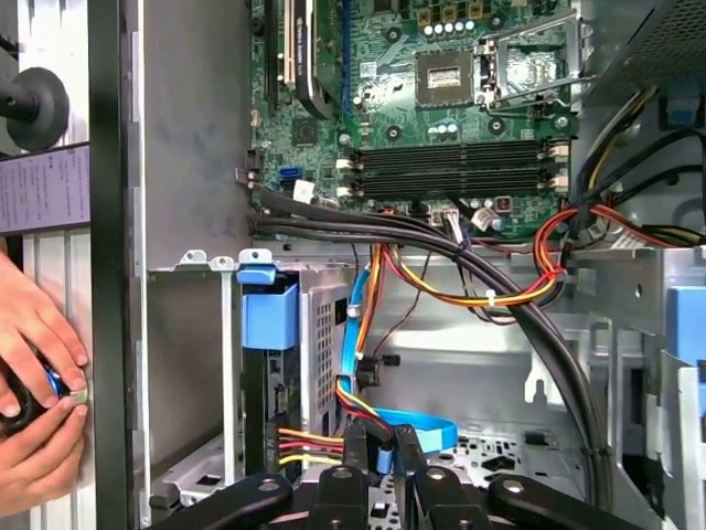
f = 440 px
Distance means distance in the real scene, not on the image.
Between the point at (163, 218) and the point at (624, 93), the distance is 30.5 centimetres.
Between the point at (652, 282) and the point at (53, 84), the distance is 52.6 centimetres.
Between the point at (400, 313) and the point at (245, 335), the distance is 16.8 centimetres.
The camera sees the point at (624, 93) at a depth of 28.1 centimetres.
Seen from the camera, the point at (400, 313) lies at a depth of 35.0 centimetres.
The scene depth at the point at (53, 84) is 42.9 centimetres.
